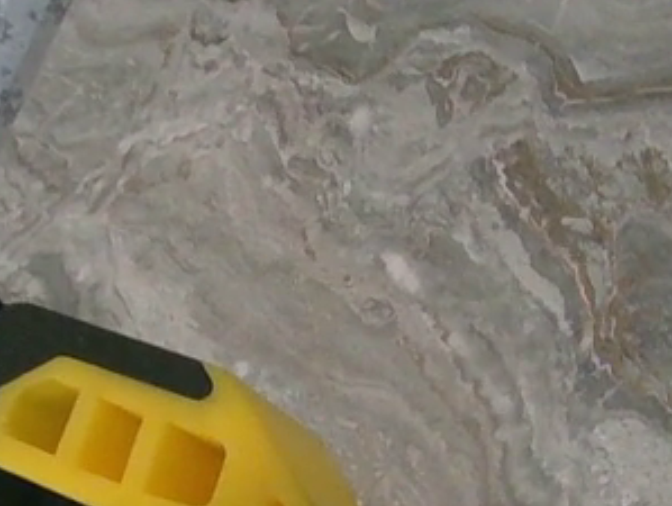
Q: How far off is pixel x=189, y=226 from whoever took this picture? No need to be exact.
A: 60 centimetres
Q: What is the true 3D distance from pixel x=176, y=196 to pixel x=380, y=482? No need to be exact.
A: 26 centimetres
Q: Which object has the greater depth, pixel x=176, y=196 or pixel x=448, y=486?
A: pixel x=176, y=196
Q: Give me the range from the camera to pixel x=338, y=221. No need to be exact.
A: 54 centimetres
